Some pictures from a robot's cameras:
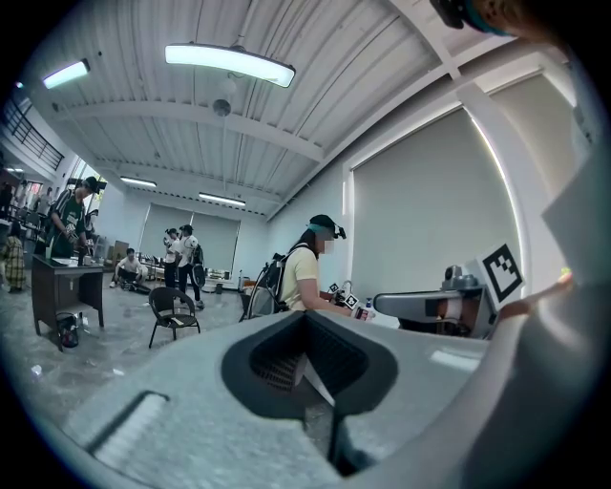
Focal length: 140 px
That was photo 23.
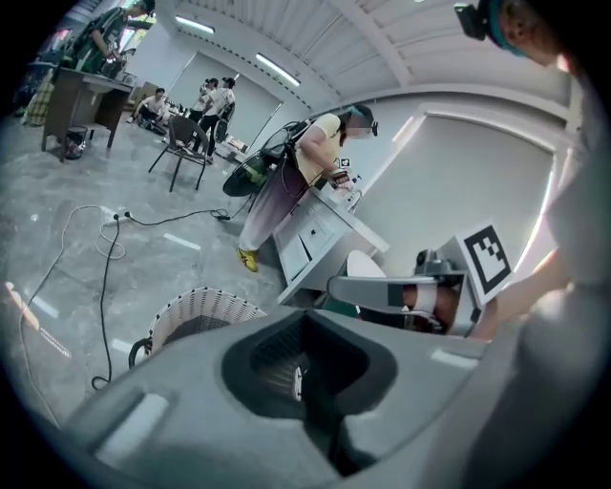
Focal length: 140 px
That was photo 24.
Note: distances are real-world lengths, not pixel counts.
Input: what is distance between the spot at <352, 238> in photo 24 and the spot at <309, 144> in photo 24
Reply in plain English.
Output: 0.59 metres
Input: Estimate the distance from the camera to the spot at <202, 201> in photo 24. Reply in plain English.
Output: Close to 1.33 metres.
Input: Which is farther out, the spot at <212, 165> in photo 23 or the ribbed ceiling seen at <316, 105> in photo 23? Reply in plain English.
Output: That would be the spot at <212, 165> in photo 23.
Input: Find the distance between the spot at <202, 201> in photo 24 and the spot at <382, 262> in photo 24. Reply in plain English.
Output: They're about 1.89 metres apart.
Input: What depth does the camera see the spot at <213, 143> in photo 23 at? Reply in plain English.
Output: The spot at <213, 143> in photo 23 sits about 1.92 metres away.
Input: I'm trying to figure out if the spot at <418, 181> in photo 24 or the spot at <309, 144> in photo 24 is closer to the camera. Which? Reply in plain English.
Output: The spot at <309, 144> in photo 24 sits closer.
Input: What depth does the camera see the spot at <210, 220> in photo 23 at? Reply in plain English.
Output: The depth is 4.24 metres.
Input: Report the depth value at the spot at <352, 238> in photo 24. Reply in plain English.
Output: The depth is 0.81 metres.
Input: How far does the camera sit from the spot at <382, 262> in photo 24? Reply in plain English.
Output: It's 1.15 metres away.
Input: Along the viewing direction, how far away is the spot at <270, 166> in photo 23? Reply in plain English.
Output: It's roughly 2.56 metres from the lens.
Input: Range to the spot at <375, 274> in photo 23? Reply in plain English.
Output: I'd estimate 1.34 metres.
